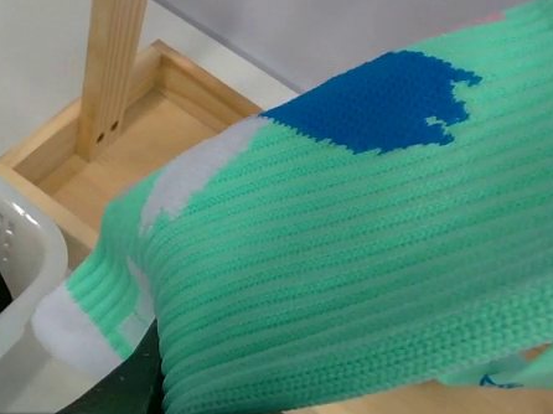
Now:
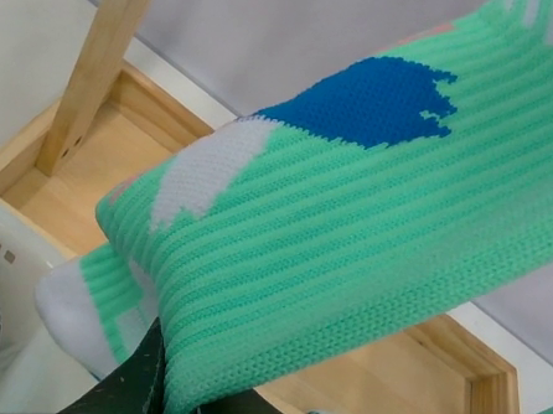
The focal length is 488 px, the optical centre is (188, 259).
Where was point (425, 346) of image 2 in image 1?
hidden
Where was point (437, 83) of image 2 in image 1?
moved
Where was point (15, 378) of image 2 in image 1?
out of view
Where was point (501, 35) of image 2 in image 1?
moved
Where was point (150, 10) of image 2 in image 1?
out of view
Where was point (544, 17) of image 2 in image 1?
out of view
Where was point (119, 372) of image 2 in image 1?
on the gripper
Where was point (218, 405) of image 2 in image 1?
on the gripper
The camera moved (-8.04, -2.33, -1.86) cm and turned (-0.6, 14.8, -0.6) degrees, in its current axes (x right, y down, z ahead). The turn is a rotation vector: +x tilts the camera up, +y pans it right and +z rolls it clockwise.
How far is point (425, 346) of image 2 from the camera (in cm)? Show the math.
Same point in image 1: hidden, so can't triangulate
Estimated depth ≈ 56.9 cm
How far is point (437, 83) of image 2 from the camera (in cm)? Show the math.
Same point in image 1: it moved, so can't triangulate
Estimated depth ≈ 9.6 cm
